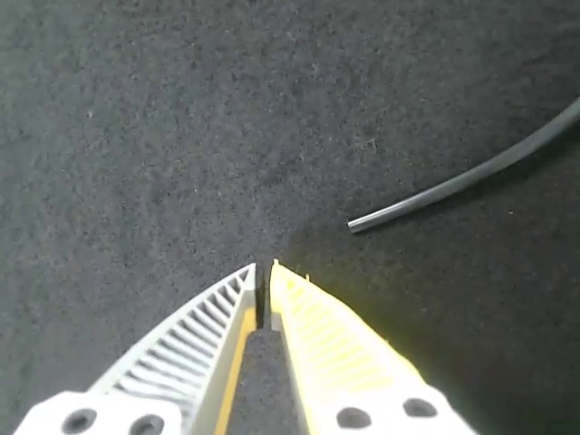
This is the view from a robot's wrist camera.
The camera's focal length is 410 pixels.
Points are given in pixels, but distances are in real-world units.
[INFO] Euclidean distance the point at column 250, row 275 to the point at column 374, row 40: 3 in
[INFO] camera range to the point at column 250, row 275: 5 in
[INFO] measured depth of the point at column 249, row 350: 6 in
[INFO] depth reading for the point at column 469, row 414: 5 in
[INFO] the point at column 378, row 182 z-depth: 5 in
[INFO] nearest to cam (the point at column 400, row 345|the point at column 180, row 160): The point at column 400, row 345
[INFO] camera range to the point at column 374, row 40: 5 in
